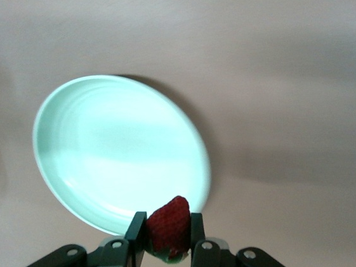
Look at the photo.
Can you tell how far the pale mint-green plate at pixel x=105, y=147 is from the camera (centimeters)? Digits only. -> 28.3
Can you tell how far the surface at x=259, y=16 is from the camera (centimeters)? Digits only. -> 20.2
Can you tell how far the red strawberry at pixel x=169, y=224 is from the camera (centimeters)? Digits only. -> 13.8
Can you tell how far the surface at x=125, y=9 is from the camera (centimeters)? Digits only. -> 22.5
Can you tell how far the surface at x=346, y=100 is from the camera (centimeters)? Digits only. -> 21.0
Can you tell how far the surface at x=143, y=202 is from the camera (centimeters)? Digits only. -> 29.8
